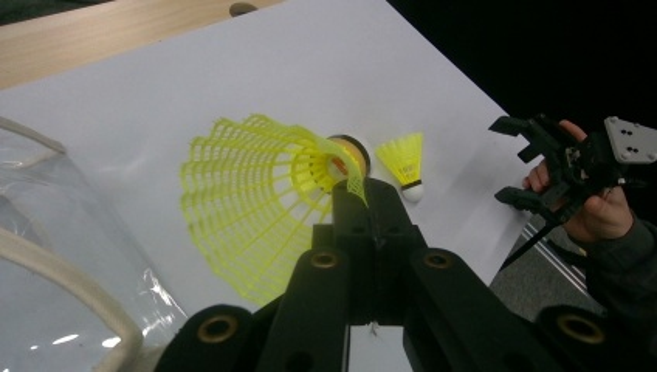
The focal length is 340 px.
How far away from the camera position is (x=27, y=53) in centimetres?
37.2

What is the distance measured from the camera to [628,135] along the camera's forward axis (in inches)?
13.67

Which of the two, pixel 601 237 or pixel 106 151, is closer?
pixel 106 151

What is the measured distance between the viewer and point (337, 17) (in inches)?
21.40

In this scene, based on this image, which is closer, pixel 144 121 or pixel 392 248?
pixel 392 248

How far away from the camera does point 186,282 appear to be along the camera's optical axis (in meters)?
0.31

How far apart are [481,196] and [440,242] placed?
0.366 ft

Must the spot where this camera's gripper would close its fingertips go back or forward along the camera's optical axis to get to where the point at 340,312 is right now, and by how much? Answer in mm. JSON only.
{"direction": "back", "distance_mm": 56}

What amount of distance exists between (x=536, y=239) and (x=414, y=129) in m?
0.28

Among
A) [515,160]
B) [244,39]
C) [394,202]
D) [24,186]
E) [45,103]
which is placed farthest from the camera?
[515,160]

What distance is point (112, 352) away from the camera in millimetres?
99

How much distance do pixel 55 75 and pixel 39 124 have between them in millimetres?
62

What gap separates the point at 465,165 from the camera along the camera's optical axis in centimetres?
49.4

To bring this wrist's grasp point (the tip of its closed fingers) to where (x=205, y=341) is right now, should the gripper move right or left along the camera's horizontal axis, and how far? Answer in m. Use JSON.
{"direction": "left", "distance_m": 0.029}

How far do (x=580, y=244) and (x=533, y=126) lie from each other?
17.3cm

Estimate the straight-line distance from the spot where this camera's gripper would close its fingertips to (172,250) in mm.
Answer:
264

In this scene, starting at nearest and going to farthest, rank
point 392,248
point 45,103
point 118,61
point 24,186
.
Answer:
point 392,248 < point 24,186 < point 45,103 < point 118,61

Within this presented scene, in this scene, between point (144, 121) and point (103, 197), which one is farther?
point (144, 121)

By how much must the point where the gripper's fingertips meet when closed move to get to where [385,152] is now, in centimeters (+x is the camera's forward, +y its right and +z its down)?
(29.9, 5.9, -4.8)

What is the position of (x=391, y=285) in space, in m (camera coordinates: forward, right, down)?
(0.079, 0.015, 0.024)

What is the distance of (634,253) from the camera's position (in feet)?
1.30

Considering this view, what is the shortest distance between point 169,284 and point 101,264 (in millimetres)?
59

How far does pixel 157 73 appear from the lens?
391mm

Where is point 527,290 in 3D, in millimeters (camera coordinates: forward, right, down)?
(1305, 776, 409)

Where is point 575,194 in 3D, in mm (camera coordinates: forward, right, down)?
(373, 276, 10)

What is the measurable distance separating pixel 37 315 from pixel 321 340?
323 millimetres

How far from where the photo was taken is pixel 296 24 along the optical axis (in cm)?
50.5
